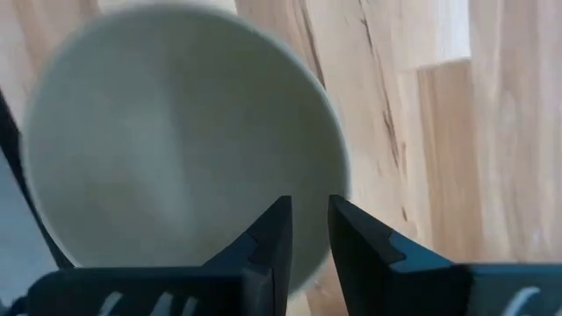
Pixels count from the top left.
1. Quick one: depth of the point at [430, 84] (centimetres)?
17.6
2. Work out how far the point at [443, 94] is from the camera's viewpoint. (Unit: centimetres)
17.7
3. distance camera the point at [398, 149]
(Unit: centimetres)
18.9
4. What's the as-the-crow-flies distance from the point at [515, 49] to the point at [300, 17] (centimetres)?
12.8
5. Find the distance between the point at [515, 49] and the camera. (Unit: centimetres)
16.6
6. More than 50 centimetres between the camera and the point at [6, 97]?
no
